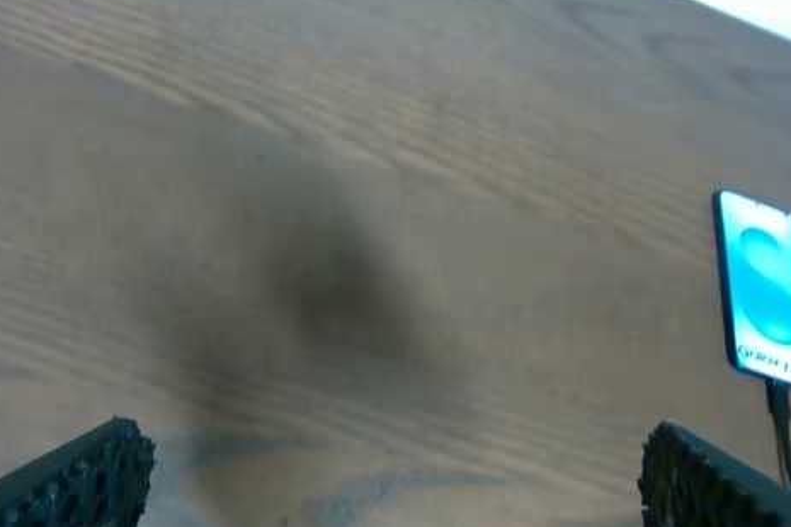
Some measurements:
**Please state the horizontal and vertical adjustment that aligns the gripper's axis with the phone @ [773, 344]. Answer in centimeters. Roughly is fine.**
Shift 27 centimeters to the right and 16 centimeters down.

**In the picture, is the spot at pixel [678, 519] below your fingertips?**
Yes.

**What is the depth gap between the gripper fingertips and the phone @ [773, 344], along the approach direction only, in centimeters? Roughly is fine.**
26 centimeters in the pointing direction.

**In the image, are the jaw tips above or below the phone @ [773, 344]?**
The jaw tips appear below the phone @ [773, 344] in the image.

